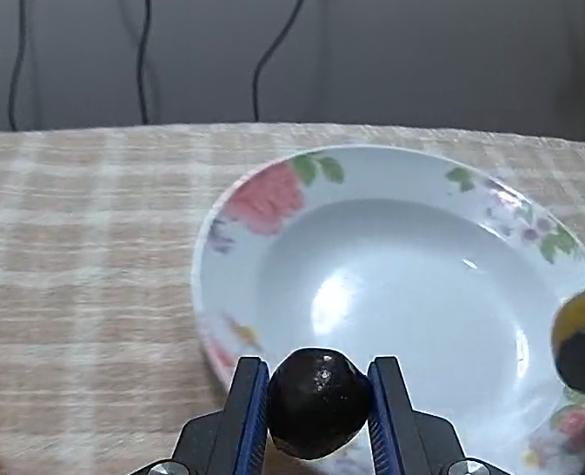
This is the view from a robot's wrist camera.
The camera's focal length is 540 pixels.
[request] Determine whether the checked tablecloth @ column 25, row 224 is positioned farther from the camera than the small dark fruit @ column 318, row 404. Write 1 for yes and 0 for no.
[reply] 1
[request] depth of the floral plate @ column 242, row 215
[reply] 21.2 centimeters
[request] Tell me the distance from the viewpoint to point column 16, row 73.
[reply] 43.0 centimeters
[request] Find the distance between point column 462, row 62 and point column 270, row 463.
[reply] 47.1 centimeters
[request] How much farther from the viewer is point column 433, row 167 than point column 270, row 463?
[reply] 8.9 centimeters
